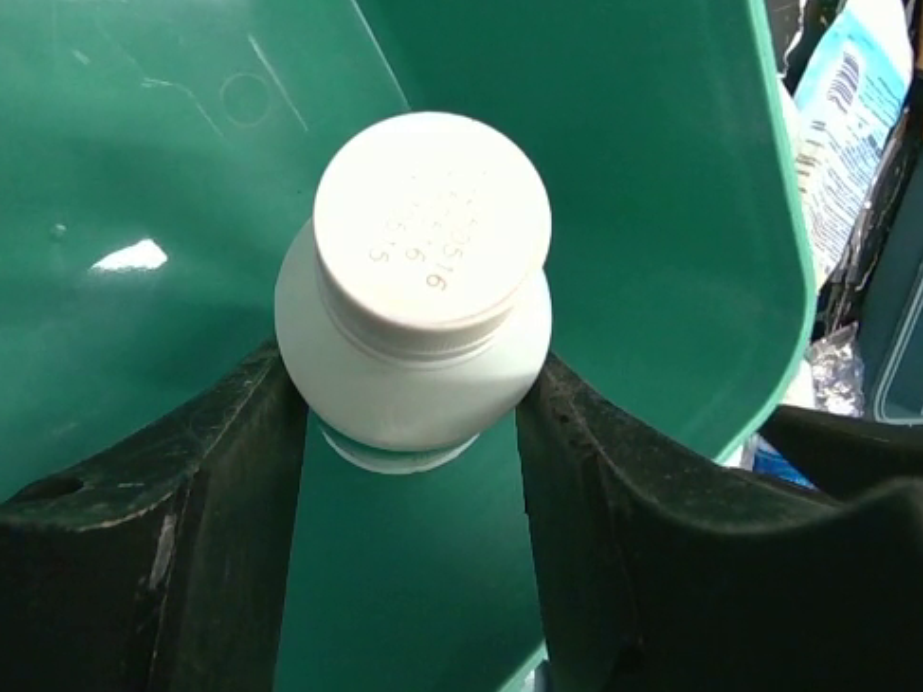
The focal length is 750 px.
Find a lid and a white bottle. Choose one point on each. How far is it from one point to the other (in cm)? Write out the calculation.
Lid: at (431, 220), depth ≈ 9.1 cm
White bottle: at (410, 292), depth ≈ 8.9 cm
Offset in the image plane ≈ 0.9 cm
Depth offset = 9.1 - 8.9 = 0.2 cm
Total distance = sqrt(offset in the image plane^2 + depth offset^2) = sqrt(0.9^2 + 0.2^2) = 0.9 cm
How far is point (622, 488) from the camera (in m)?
0.07
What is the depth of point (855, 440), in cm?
24.7
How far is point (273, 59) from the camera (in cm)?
19.6
